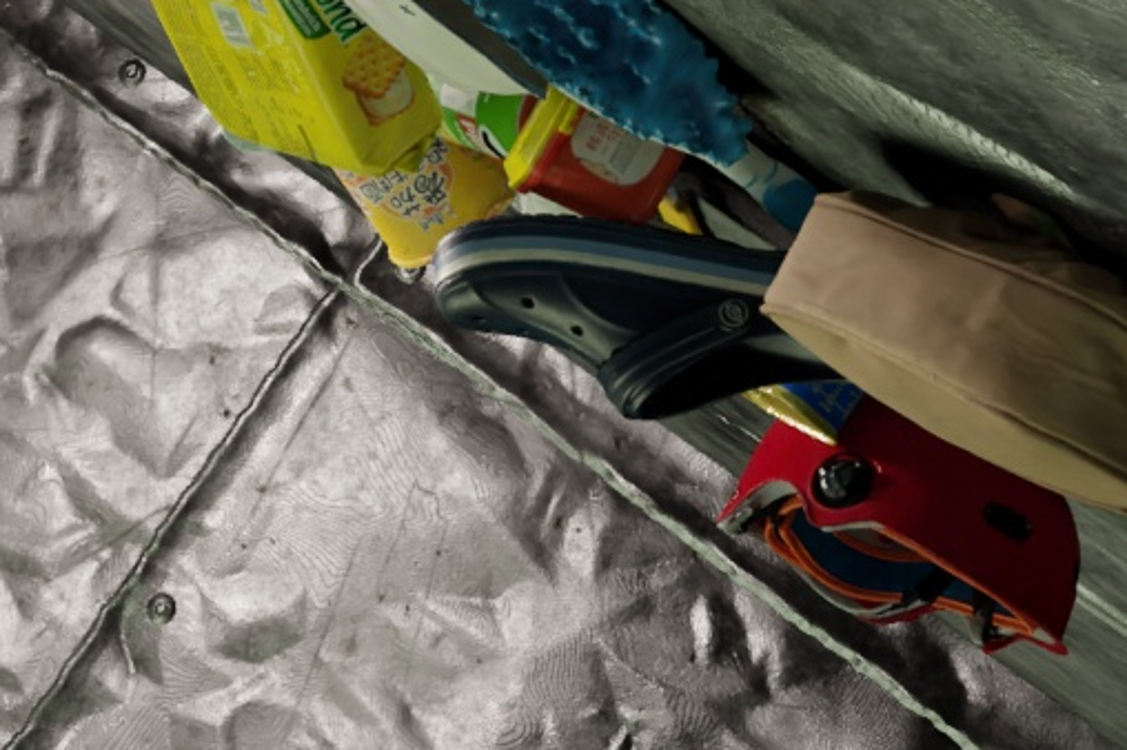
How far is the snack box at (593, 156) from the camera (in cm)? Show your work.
Edge pixels: (517, 135), (660, 208)
True span parallel to the image plane ≈ 8.4 cm
Apparent span = √((660 - 517)² + (208 - 135)²) = 161 px
Focal length ≈ 2040 px
Distance from the camera = focal length · true span / apparent span = 2040 · 8.4 / 161 = 106.4 cm
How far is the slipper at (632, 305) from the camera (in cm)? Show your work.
Edge pixels: (429, 292), (840, 376)
True span parallel to the image plane ≈ 21.5 cm
Apparent span = √((840 - 429)² + (376 - 292)²) = 419 px
Distance from the camera = focal length · true span / apparent span = 2040 · 21.5 / 419 = 104.7 cm
